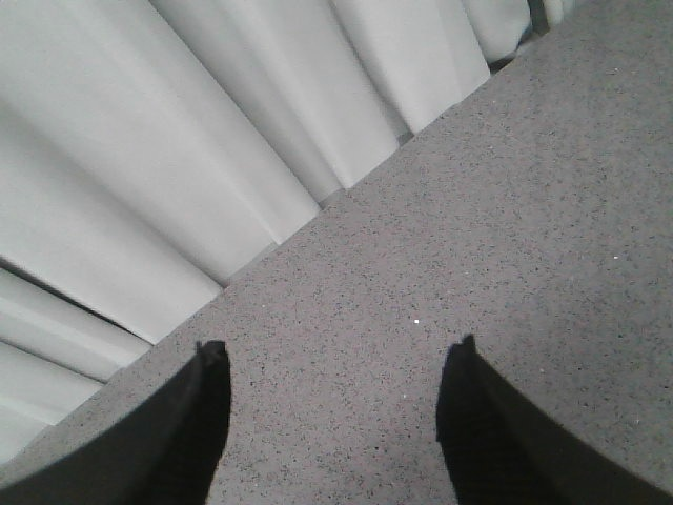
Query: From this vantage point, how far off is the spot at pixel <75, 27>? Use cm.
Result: About 42.2 cm from the camera.
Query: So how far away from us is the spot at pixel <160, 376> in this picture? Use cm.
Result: It's about 60.4 cm away.
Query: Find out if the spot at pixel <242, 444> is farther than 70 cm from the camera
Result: no
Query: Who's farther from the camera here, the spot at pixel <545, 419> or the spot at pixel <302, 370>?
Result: It's the spot at pixel <302, 370>.
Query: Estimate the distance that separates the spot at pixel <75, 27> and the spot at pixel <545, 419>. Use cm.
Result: Around 46.0 cm.
